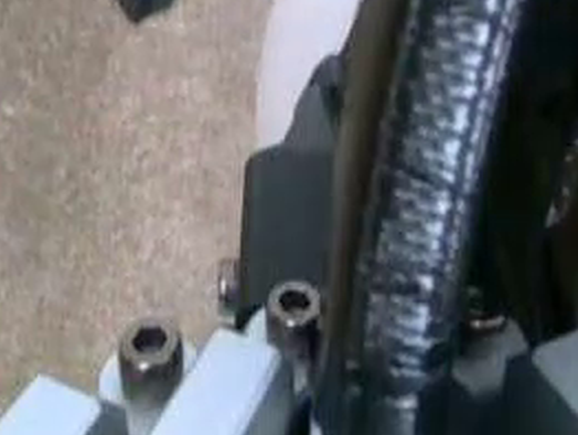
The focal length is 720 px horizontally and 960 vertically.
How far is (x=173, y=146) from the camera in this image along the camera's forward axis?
19.72 inches

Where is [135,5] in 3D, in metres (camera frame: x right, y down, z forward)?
(-0.104, -0.109, 0.481)

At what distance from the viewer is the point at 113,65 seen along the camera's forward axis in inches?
18.48

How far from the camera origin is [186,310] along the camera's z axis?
0.50m

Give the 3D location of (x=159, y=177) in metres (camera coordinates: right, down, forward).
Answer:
(-0.088, -0.021, 0.491)

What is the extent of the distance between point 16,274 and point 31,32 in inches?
4.32

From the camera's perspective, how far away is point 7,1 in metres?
0.42

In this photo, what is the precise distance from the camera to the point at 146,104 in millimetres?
487

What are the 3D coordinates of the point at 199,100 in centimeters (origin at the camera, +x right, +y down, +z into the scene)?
(-6.4, -6.5, 52.0)

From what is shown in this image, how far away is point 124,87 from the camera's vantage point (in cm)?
47.4

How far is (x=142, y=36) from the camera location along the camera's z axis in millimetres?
487

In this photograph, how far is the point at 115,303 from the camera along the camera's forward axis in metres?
0.46

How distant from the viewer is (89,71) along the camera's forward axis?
1.493ft
